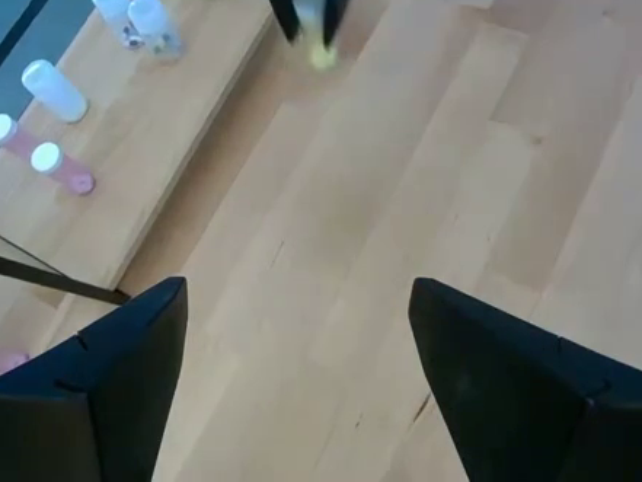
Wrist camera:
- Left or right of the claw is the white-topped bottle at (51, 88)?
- Left.
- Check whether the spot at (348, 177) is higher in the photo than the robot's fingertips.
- Yes.
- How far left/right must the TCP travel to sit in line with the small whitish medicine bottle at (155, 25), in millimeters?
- Left 103 millimeters.
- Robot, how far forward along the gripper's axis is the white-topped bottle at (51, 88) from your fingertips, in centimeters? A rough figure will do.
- 35 centimeters.
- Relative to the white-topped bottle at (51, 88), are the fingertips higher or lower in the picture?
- Lower.
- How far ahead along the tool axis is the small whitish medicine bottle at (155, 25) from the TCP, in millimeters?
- 369 millimeters.
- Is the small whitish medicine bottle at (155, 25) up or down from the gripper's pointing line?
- Up.
